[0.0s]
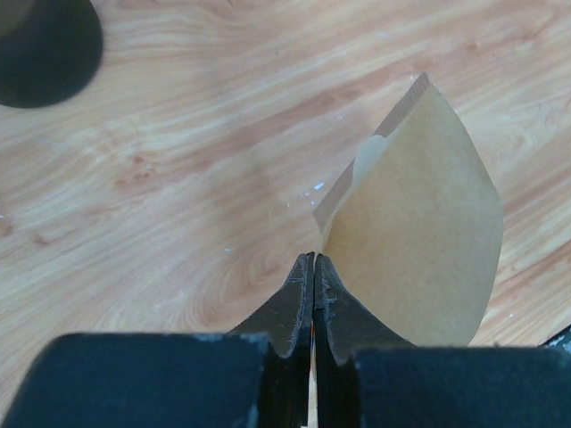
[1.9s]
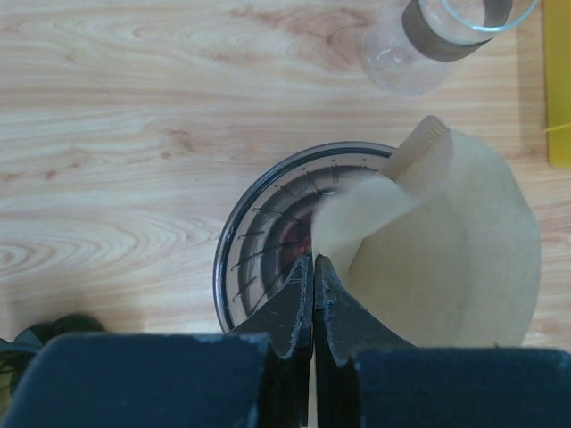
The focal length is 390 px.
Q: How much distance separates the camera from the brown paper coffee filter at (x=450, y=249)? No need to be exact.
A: As far as I can tell, the brown paper coffee filter at (x=450, y=249) is 142 mm from the camera.
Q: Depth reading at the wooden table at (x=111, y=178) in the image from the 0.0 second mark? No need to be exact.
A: The z-distance from the camera to the wooden table at (x=111, y=178) in the image from the 0.0 second mark is 262 mm.
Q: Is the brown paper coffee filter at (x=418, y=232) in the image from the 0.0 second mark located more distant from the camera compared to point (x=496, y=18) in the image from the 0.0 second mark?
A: no
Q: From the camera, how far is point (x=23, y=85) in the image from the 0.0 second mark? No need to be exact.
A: From where the picture was taken, point (x=23, y=85) in the image from the 0.0 second mark is about 221 mm away.
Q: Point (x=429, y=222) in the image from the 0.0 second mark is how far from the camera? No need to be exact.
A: Along the camera's viewing axis, point (x=429, y=222) in the image from the 0.0 second mark is 144 mm out.
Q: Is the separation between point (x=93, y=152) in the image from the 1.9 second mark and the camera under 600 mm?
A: yes
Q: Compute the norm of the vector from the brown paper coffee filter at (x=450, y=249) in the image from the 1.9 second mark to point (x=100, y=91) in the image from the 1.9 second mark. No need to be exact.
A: The vector from the brown paper coffee filter at (x=450, y=249) in the image from the 1.9 second mark to point (x=100, y=91) in the image from the 1.9 second mark has a length of 318 mm.
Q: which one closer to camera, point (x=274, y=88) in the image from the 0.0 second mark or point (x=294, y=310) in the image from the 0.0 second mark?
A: Of point (x=274, y=88) in the image from the 0.0 second mark and point (x=294, y=310) in the image from the 0.0 second mark, the one in front from the camera's view is point (x=294, y=310) in the image from the 0.0 second mark.
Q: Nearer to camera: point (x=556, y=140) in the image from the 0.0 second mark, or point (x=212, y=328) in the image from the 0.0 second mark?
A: Point (x=556, y=140) in the image from the 0.0 second mark and point (x=212, y=328) in the image from the 0.0 second mark differ in depth, and the closer of them is point (x=212, y=328) in the image from the 0.0 second mark.
